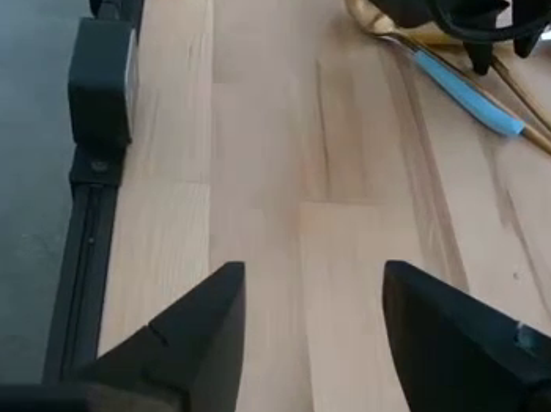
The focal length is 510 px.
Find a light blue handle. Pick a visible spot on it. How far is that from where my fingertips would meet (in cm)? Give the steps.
Where the fingertips would meet: at (317, 279), depth ≈ 10.9 cm
Light blue handle: at (501, 121), depth ≈ 33.4 cm
Forward = object depth - fingertip depth = 33.4 - 10.9 = 22.5 cm
Right of the fingertips ≈ 14.3 cm
Down from the fingertips ≈ -6.5 cm
Straight-line distance = sqrt(forward^2 + right^2 + down^2) = sqrt(22.5^2 + 14.3^2 + (-6.5)^2) = 27.4 cm
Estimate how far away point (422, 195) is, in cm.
29.5
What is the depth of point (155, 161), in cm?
26.3
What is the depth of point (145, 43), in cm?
30.5
